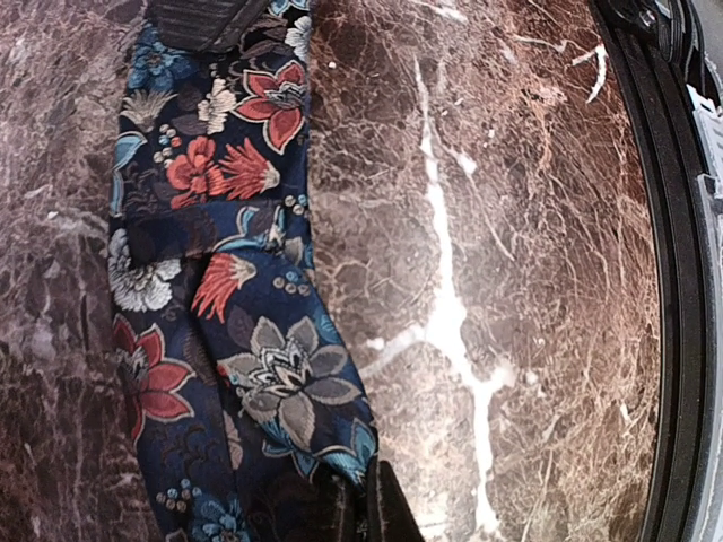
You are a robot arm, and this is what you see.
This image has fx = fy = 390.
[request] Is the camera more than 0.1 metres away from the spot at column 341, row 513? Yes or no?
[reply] No.
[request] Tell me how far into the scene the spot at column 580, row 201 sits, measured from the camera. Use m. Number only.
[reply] 0.137
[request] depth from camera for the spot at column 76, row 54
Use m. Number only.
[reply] 0.112
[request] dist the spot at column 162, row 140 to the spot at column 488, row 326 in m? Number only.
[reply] 0.122
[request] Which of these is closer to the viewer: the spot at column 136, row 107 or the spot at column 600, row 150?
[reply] spot at column 136, row 107
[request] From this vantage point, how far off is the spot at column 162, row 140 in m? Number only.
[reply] 0.108
